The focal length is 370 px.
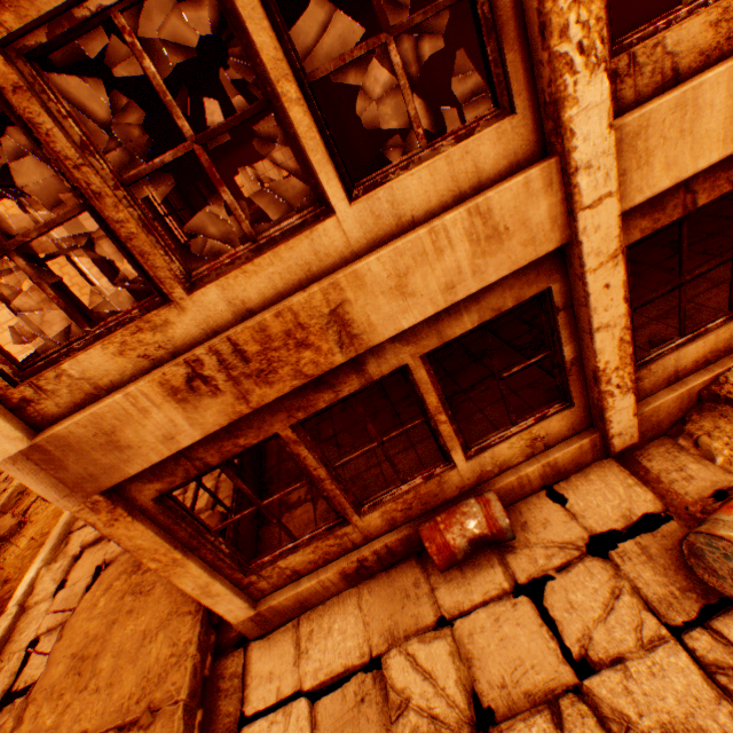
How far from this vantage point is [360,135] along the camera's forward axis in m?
9.50

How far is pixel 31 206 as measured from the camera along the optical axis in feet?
124

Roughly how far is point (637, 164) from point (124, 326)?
4.20 m

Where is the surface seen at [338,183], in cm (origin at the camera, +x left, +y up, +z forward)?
(20, 131, 262)

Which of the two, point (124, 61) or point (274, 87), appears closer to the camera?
point (274, 87)

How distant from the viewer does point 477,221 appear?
283cm

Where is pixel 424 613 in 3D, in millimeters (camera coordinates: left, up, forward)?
(-617, -2632, 3908)

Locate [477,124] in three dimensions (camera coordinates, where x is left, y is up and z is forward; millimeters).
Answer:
(-813, 1781, 2695)

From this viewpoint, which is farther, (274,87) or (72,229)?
(72,229)

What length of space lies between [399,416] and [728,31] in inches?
203

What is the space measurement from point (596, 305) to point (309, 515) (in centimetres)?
435

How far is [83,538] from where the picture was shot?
7.94m

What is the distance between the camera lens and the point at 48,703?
4496mm

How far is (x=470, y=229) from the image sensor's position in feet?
9.36

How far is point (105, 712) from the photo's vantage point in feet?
13.4

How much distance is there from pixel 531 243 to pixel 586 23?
1.36 metres

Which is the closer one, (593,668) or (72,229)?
(593,668)

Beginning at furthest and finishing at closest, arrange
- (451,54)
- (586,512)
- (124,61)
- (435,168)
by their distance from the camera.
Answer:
(451,54)
(124,61)
(586,512)
(435,168)

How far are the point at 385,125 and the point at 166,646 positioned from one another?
10829mm

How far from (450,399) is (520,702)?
3.57 metres

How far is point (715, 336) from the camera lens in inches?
163

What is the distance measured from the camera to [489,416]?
5.18 metres

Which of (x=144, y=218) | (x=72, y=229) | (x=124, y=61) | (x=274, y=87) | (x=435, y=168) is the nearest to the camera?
(x=274, y=87)
